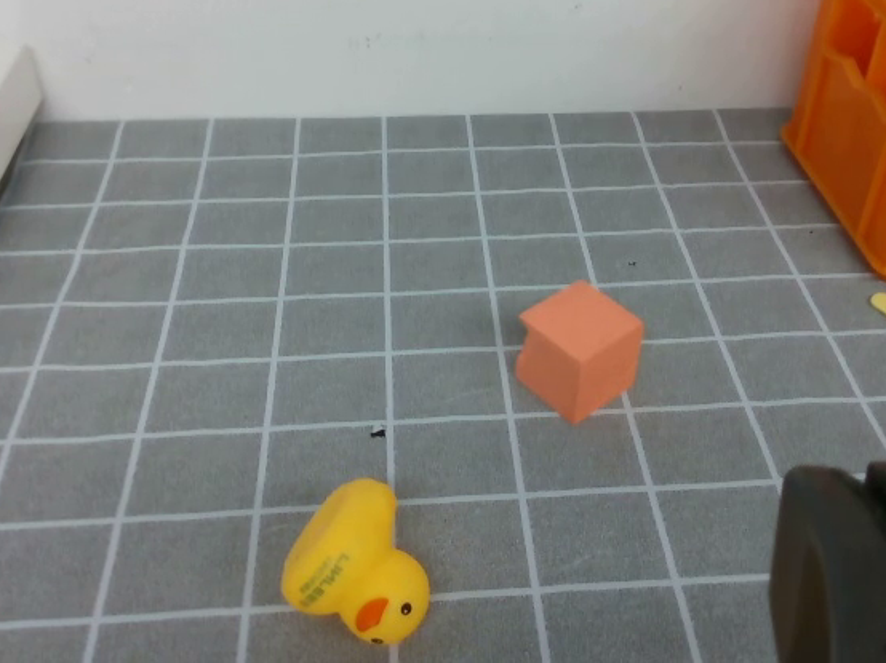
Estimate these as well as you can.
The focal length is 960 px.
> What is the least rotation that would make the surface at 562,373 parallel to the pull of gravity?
1°.
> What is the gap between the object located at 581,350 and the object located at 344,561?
9.2 cm.
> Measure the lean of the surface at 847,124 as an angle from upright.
2°.
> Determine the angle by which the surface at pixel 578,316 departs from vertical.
89°.
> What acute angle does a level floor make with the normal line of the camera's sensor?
43°.
